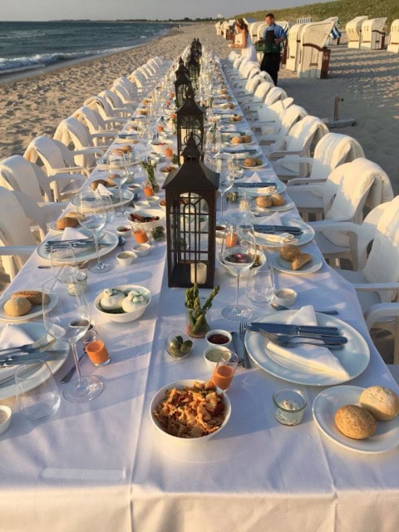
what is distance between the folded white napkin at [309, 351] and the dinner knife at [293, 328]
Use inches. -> 3.1
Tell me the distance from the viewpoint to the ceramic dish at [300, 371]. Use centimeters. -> 125.4
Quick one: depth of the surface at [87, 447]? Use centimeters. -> 111.8
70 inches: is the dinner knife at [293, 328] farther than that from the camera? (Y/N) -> N.
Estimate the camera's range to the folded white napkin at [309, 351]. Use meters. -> 1.285
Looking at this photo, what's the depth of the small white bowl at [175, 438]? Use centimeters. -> 108.7
